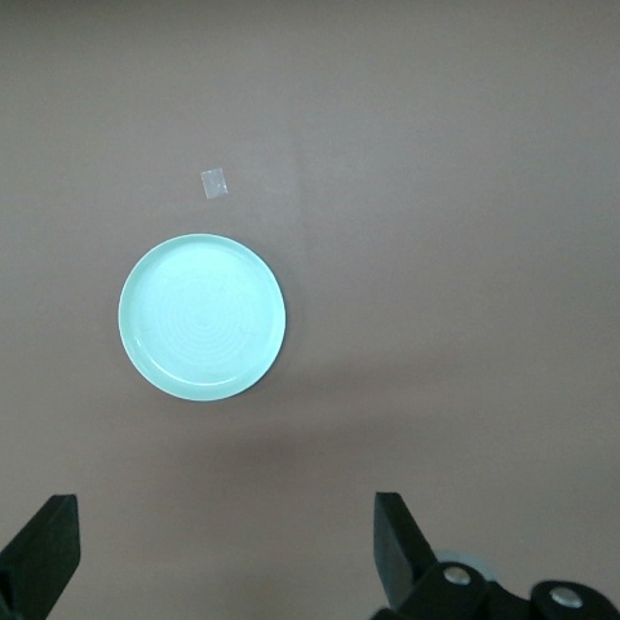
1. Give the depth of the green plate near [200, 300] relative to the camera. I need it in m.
Roughly 0.558 meters from the viewpoint.
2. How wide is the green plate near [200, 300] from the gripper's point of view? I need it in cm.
Around 18.4 centimeters, I'd say.
